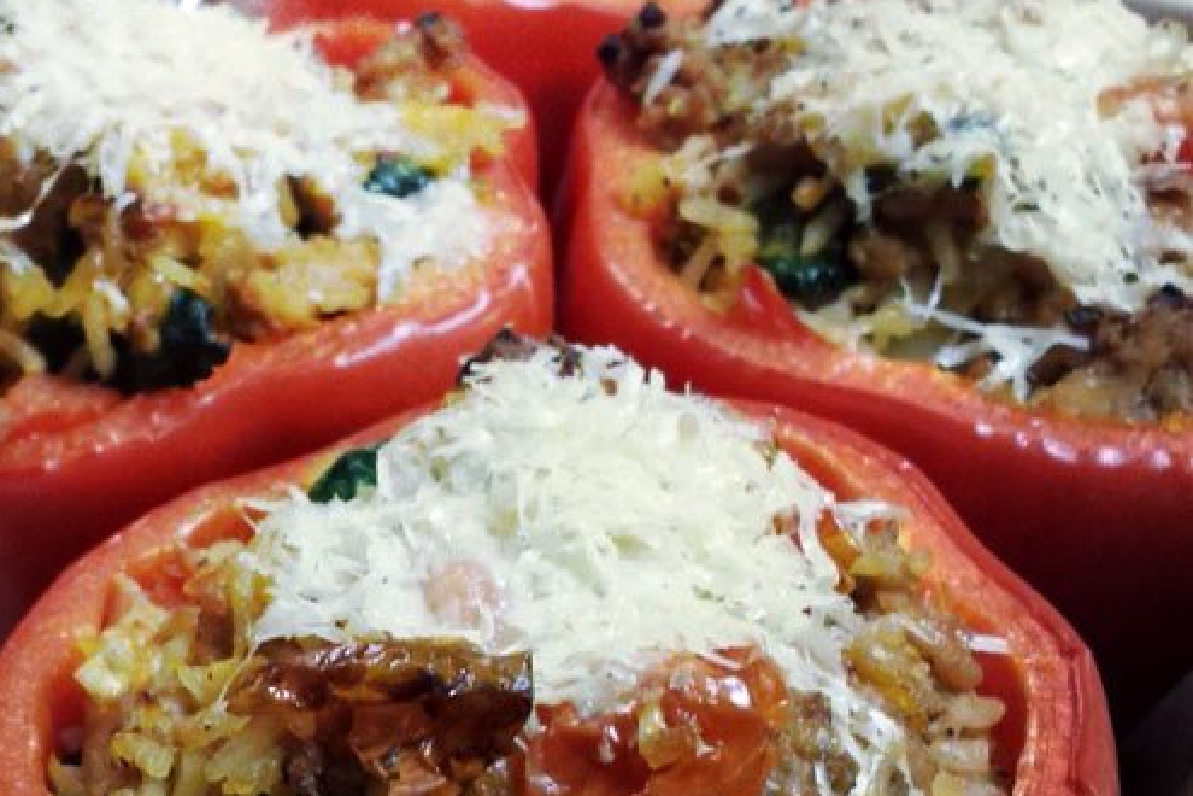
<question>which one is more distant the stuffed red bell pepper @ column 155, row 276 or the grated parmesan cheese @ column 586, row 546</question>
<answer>stuffed red bell pepper</answer>
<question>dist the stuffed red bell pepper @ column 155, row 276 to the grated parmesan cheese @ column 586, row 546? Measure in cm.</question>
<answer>6.4</answer>
